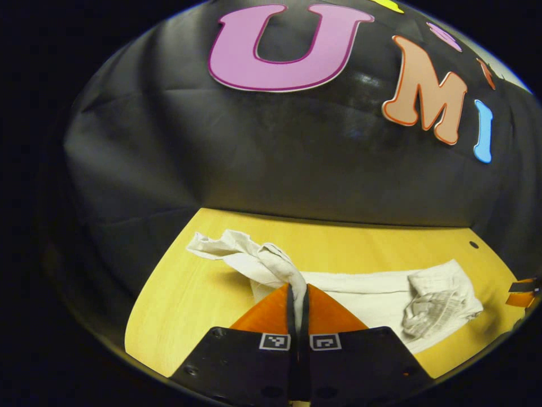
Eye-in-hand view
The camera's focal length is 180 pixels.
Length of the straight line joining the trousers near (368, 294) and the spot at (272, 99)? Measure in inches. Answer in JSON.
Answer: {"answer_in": 17.1}
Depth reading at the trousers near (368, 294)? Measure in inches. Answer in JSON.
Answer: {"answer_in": 9.4}
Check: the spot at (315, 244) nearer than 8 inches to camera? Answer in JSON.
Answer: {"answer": false}
